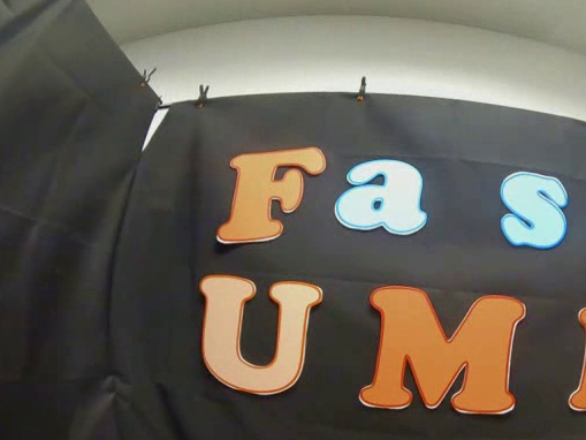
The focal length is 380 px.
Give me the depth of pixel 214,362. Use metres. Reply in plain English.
The distance from the camera to pixel 214,362 comes out to 0.816m.
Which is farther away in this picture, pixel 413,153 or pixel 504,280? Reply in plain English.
Between pixel 504,280 and pixel 413,153, the one that lies farther from the camera is pixel 413,153.
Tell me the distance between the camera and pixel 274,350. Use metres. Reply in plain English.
Pixel 274,350 appears at a camera distance of 0.790m.
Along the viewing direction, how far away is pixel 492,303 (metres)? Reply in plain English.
Pixel 492,303 lies at roughly 0.687m from the camera.
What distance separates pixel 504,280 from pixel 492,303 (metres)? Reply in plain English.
distance from pixel 504,280 to pixel 492,303 is roughly 0.069m
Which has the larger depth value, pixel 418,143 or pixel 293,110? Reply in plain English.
Of the pair pixel 418,143 and pixel 293,110, the one farther out is pixel 293,110.
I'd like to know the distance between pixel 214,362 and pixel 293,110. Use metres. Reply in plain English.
Measured point to point, pixel 214,362 and pixel 293,110 are 0.845m apart.
